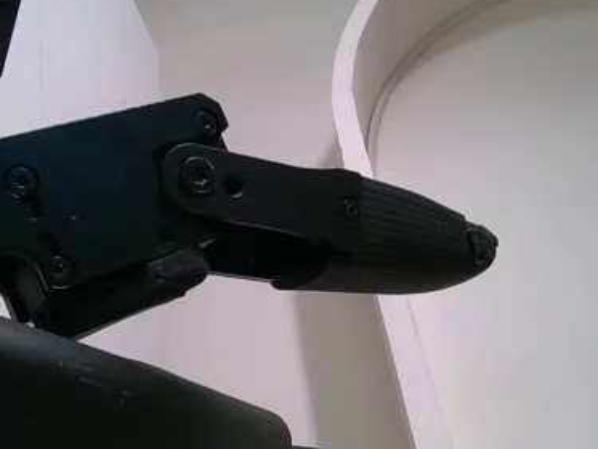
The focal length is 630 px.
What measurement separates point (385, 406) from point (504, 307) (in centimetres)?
22.6

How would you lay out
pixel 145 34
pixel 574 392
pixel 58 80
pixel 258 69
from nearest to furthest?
pixel 58 80
pixel 574 392
pixel 145 34
pixel 258 69

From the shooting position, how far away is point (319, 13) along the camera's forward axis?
4.351ft

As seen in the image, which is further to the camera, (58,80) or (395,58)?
(395,58)

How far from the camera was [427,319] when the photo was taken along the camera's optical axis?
0.93 metres

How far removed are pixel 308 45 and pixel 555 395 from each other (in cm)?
80.7

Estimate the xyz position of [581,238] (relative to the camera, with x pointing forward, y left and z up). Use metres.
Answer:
(0.947, -0.406, -0.021)

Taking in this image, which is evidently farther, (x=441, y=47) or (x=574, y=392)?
(x=441, y=47)

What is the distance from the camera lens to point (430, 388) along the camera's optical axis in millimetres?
668

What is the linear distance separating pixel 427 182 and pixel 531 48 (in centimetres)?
31.3

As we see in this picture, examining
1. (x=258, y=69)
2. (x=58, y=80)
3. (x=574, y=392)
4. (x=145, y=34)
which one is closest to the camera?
(x=58, y=80)

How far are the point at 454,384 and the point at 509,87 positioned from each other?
1.787 feet

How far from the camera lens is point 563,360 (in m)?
0.85

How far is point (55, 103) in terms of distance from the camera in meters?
0.58

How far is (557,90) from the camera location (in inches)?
43.40

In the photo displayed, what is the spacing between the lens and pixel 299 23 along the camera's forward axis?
1.32m

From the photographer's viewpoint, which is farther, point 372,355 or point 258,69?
point 258,69

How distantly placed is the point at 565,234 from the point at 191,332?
1.979 ft

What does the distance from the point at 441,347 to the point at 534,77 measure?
0.52 m

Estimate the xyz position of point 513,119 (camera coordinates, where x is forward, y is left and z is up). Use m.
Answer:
(1.093, -0.355, 0.173)

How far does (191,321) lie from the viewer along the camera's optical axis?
1.07 meters

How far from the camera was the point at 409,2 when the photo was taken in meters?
1.10

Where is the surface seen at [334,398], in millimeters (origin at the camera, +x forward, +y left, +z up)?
(977, -54, -271)
